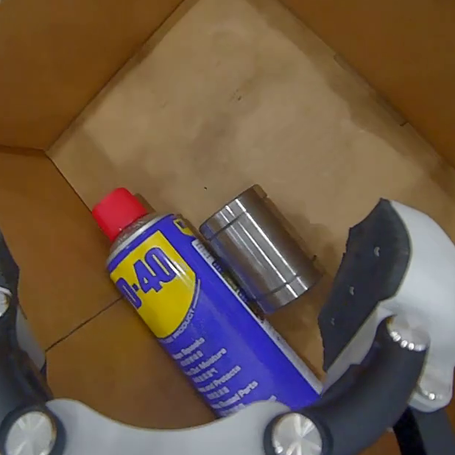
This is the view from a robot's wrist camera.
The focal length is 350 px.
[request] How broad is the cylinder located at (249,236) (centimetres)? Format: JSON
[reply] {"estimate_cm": 4.4}
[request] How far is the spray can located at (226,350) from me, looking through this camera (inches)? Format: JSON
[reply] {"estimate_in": 8.2}
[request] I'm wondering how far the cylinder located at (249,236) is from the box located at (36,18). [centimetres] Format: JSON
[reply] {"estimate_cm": 17.0}
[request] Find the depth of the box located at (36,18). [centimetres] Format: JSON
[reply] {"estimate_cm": 18.5}
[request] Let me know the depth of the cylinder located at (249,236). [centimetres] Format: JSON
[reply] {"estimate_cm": 21.4}
